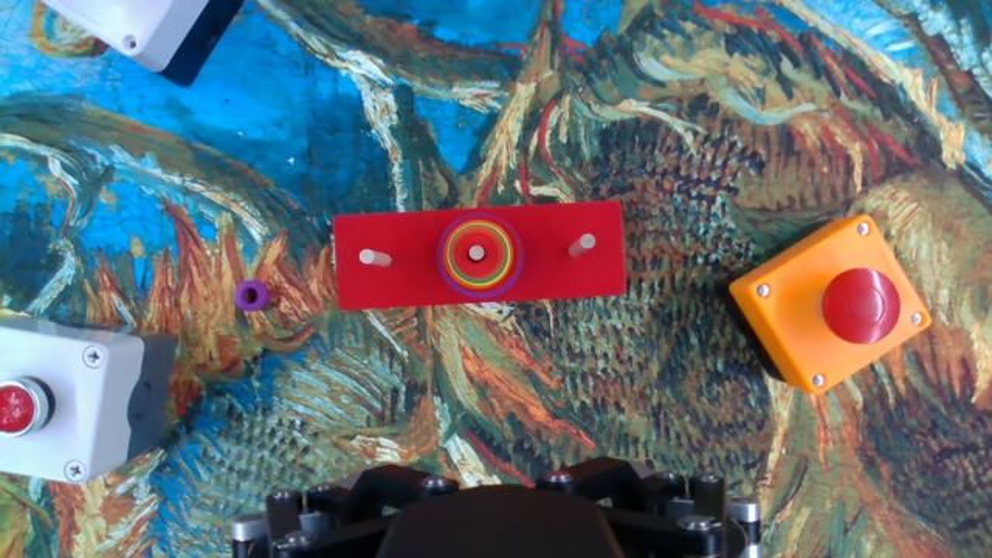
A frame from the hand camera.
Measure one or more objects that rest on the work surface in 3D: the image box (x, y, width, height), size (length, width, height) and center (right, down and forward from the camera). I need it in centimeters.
1. orange emergency stop box: [730, 215, 200, 179]; [8.2, 7.5, 8.8]; [18.1, 1.3, 39.3] cm

